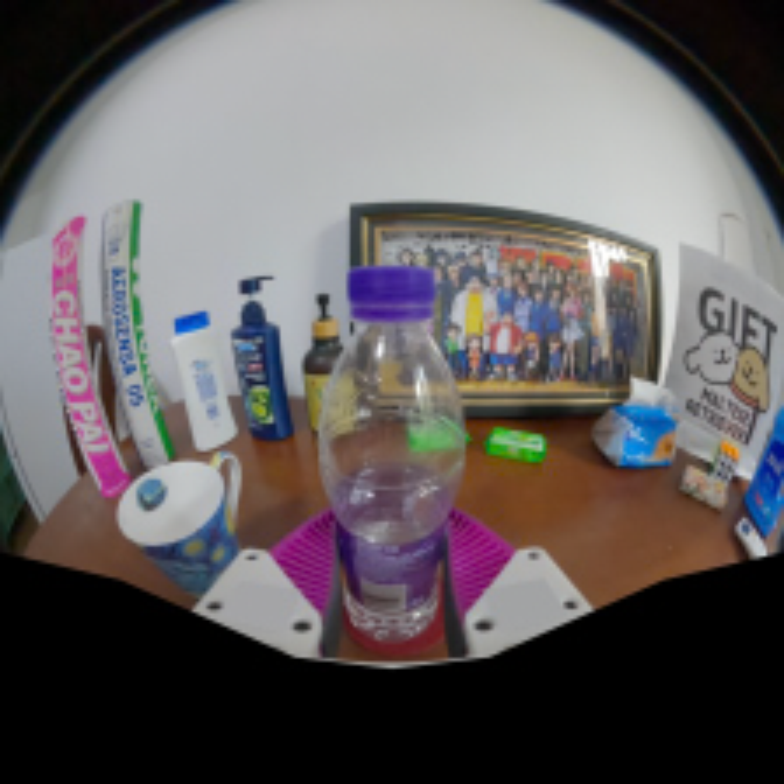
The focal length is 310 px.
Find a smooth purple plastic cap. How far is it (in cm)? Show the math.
Location: (393, 295)
Edges: (390, 267), (390, 320)
Apparent span = 320 - 267 = 53 px
Physical span ≈ 1.6 cm
Depth = focal length · physical span / apparent span = 310 · 1.6 / 53 = 9.4 cm
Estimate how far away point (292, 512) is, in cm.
29.8
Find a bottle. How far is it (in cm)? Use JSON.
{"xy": [393, 474], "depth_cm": 9.0}
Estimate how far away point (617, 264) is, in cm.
41.3
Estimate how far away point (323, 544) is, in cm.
10.3
